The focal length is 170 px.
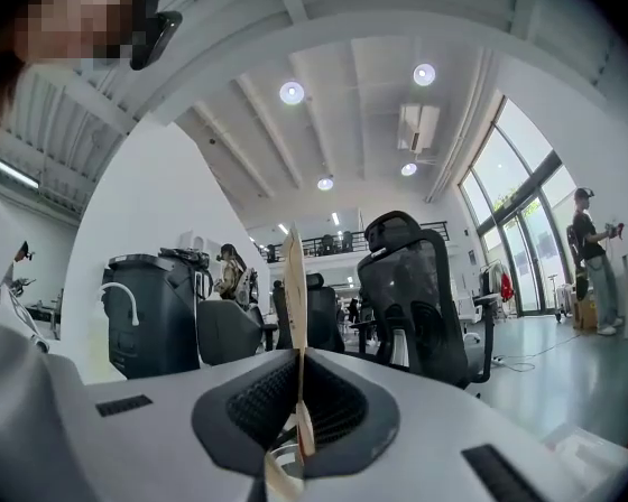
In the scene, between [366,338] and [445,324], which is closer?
[445,324]

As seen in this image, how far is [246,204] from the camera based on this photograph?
6766 millimetres

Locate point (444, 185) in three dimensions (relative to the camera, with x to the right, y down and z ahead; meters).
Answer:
(4.260, -2.204, 4.694)

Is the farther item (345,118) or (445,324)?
(345,118)

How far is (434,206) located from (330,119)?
4.440 meters

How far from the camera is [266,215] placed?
6477 millimetres

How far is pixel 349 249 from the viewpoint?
587.2 cm

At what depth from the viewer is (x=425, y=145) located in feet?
13.054

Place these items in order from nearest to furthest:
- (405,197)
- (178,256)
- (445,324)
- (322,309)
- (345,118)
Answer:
(445,324), (178,256), (322,309), (345,118), (405,197)

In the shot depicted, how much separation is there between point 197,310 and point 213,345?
22.3 cm

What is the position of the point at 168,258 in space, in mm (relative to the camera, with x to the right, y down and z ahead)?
(-869, 27, 818)

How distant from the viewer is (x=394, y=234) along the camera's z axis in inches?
27.37

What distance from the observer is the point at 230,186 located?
5.900 metres

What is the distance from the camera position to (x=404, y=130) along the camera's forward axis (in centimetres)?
385.3

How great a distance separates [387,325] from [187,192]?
2.930 m

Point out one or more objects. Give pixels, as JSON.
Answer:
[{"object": "package", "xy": [296, 270]}]

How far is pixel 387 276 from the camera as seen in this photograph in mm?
744

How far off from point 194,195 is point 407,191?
6.345m
